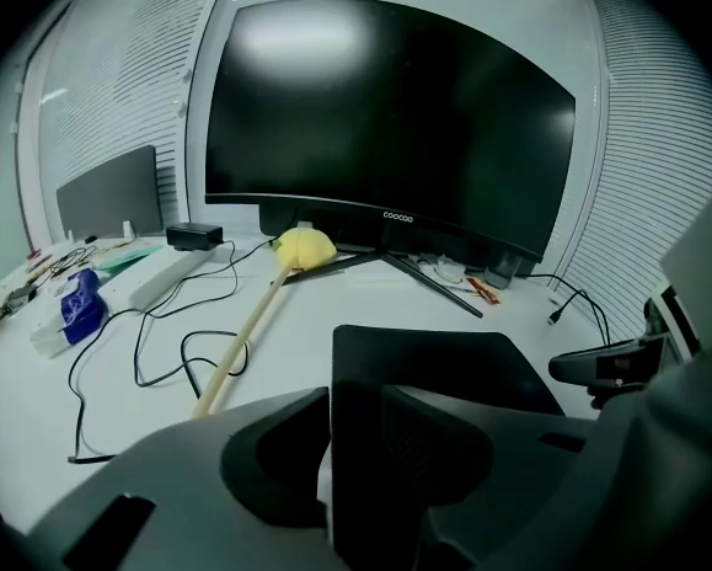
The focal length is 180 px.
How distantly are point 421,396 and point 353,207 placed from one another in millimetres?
241

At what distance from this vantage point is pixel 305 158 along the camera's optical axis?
8.70 inches

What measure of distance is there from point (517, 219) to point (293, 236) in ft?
1.198

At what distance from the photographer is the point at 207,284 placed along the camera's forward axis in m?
0.226

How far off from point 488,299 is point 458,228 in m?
0.165

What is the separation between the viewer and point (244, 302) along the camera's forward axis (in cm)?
20.9

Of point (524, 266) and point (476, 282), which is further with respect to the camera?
point (524, 266)

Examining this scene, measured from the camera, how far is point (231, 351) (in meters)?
0.124

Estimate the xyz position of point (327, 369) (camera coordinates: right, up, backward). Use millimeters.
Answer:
(-25, -74, -151)

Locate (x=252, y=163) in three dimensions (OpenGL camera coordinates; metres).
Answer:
(-0.145, 0.176, -0.220)

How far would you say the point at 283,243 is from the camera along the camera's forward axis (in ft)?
0.884

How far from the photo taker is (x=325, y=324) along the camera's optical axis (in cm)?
20.1

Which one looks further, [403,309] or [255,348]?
[403,309]

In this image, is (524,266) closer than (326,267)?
No

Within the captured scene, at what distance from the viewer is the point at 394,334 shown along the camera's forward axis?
0.661ft

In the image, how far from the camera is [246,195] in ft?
0.785

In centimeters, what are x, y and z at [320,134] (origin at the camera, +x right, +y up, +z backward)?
(-4.6, 20.0, -20.7)

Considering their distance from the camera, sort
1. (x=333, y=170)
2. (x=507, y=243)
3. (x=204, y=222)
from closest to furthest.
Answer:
(x=333, y=170) < (x=507, y=243) < (x=204, y=222)

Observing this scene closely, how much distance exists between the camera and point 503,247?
267mm

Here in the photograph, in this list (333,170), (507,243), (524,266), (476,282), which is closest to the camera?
(333,170)

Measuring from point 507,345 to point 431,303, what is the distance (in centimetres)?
12.9

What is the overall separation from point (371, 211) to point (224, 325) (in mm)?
234
